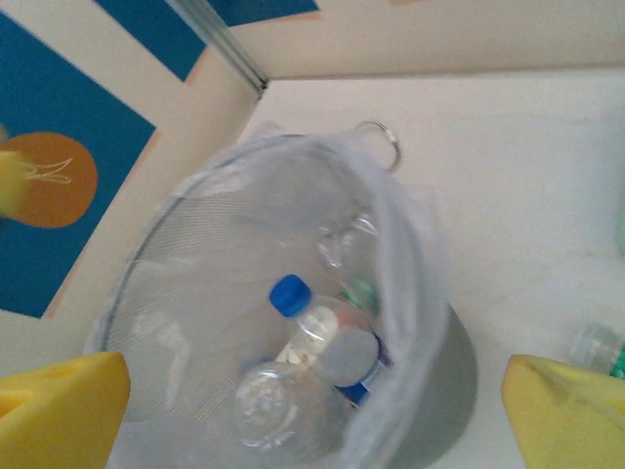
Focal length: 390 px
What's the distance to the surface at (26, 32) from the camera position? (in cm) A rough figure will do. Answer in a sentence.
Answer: The estimated depth of the surface at (26, 32) from the camera is 58 centimeters.
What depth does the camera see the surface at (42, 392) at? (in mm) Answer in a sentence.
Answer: The surface at (42, 392) appears at a camera distance of 71 millimeters.
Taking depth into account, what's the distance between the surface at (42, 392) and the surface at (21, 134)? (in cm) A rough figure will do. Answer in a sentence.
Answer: A straight line from the surface at (42, 392) to the surface at (21, 134) would be 69 centimeters long.
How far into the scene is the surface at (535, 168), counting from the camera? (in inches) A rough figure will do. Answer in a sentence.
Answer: The camera sees the surface at (535, 168) at a depth of 18 inches.
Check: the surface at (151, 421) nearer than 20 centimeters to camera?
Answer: No.
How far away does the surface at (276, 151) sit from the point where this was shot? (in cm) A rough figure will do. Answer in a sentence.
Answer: The range from the camera to the surface at (276, 151) is 28 centimeters.
